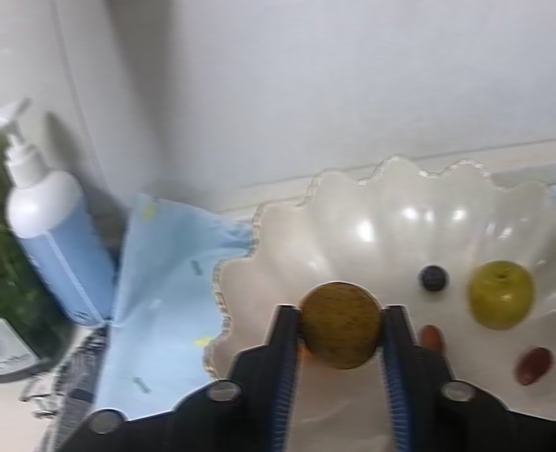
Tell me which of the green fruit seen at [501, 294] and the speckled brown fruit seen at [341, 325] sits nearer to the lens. the speckled brown fruit
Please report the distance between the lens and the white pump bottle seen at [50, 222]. approximately 233 mm
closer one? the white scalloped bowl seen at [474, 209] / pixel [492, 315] pixel [492, 315]
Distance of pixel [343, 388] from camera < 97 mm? no
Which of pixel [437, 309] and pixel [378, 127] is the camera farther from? pixel [378, 127]
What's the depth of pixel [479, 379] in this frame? approximately 221 mm
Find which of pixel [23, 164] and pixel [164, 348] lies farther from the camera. pixel [164, 348]
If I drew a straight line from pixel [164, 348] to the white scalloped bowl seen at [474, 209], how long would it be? approximately 269 mm
